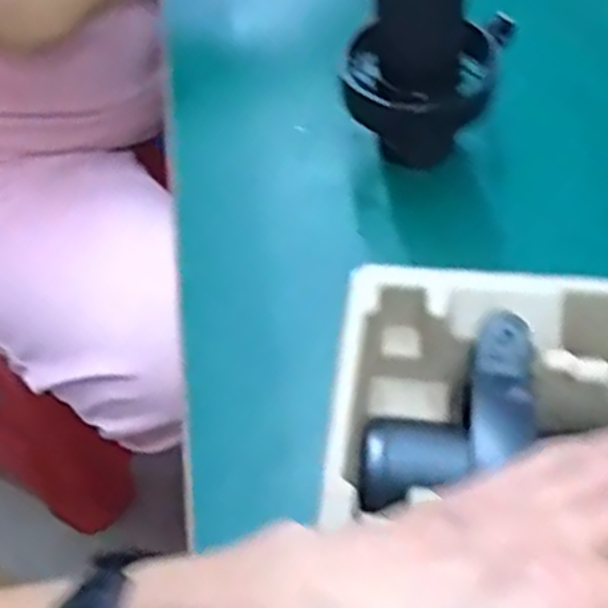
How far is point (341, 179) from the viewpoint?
60.1 cm

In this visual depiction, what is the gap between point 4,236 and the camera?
78.3cm

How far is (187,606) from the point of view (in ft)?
0.942

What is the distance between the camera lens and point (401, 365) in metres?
0.411

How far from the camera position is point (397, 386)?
0.420 meters

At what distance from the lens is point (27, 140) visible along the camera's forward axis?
0.789 metres

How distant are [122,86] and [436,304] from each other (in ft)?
1.618

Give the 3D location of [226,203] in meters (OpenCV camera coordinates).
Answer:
(-0.050, -0.064, 0.585)

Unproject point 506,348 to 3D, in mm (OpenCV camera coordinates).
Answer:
(88, 20, 381)

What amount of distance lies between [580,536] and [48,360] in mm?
595

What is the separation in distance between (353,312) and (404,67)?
0.719 ft

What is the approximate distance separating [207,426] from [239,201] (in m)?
0.157

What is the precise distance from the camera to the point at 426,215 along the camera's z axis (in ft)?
1.919

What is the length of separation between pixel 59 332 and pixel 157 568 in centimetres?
50.3

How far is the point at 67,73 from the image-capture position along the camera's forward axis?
30.78 inches

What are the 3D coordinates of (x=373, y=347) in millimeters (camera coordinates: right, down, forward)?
(33, 21, 411)

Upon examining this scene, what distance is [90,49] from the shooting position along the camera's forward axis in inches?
30.66

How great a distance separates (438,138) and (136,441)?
1.261ft
